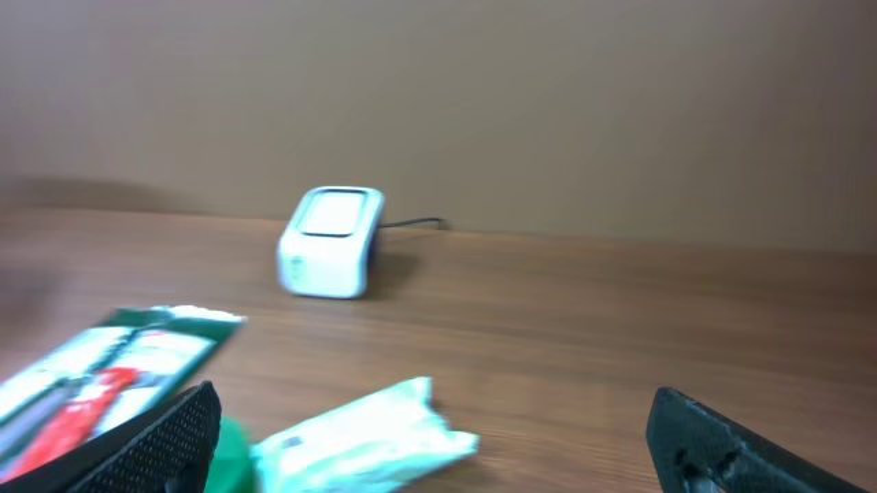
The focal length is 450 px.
[INFO] the white barcode scanner at x=326, y=240 distance to camera: 467 millimetres.
[INFO] the white barcode scanner at x=326, y=240 grip opening: 99 millimetres.
[INFO] range the wipes packet at x=378, y=443 to the white barcode scanner at x=326, y=240: 248 millimetres.
